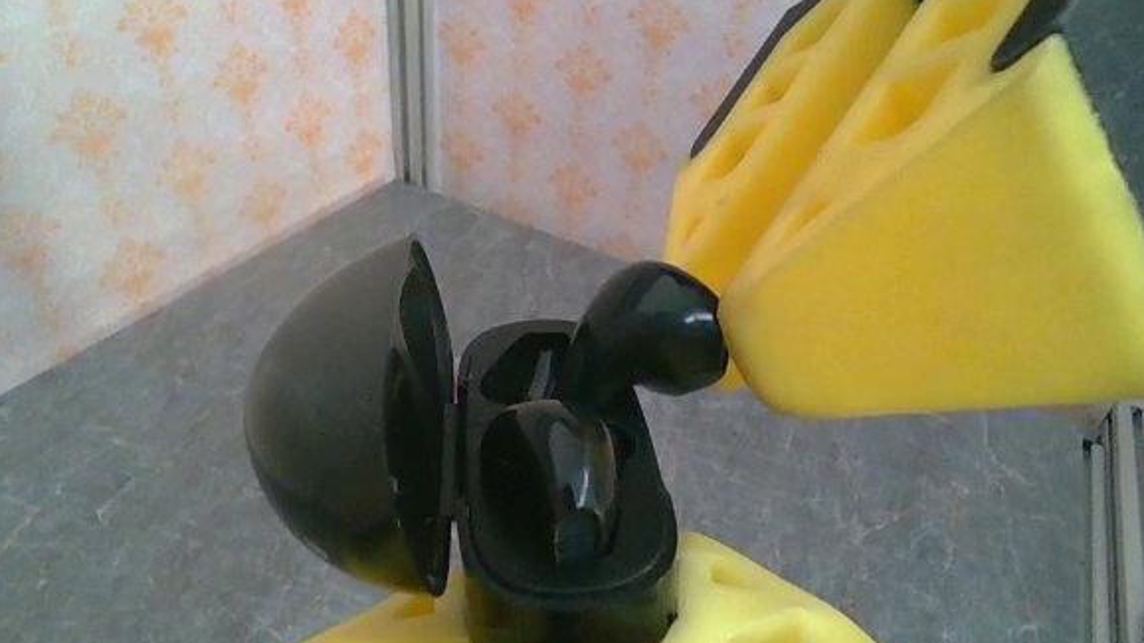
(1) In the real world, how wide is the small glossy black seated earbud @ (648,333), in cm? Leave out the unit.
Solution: 1.6
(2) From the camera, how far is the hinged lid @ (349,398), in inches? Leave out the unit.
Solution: 2.5
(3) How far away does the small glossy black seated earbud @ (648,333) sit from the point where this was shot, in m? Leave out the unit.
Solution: 0.082
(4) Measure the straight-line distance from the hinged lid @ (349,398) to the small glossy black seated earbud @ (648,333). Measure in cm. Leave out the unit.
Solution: 3.3
